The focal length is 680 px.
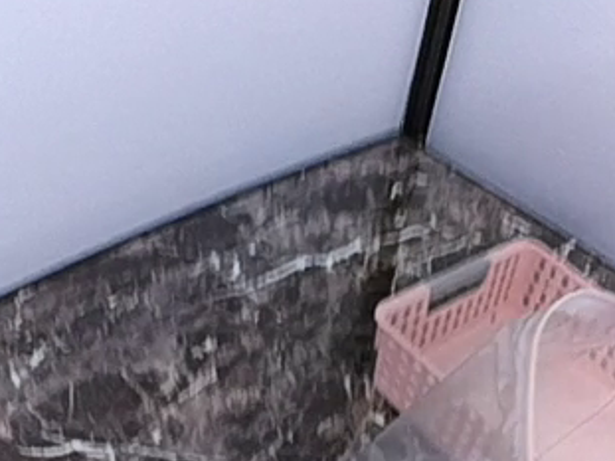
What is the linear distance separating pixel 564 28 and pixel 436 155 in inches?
9.75

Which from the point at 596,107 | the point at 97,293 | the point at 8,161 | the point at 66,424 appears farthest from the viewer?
the point at 596,107

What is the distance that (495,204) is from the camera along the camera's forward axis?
84.1cm

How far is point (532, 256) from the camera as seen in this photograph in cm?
62.9

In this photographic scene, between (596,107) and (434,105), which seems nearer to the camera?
(596,107)

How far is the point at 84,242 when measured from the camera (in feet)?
2.305

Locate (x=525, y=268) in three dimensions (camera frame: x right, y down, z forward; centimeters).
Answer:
(21.1, 3.5, 63.8)

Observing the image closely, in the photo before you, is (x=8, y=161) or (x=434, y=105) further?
(x=434, y=105)

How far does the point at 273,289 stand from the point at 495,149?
436 millimetres

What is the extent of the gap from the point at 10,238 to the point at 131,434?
0.248 metres

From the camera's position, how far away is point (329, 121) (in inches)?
35.04

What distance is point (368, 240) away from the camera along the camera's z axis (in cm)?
74.8

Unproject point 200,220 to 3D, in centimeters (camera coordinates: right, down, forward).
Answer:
(-11.8, -1.2, 74.9)

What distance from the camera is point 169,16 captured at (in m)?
0.642

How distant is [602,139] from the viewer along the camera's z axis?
2.633 feet

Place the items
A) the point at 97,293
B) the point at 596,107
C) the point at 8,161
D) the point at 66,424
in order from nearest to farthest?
the point at 66,424 < the point at 8,161 < the point at 97,293 < the point at 596,107

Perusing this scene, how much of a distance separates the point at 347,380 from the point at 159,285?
21.1cm

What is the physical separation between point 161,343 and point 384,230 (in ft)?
0.965

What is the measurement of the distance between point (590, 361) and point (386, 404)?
20.8 cm

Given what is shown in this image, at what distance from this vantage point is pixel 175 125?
71.6 cm

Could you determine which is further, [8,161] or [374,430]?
[8,161]

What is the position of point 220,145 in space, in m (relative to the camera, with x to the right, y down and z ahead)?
(-0.100, -0.098, 0.778)

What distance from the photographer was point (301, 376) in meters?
0.578
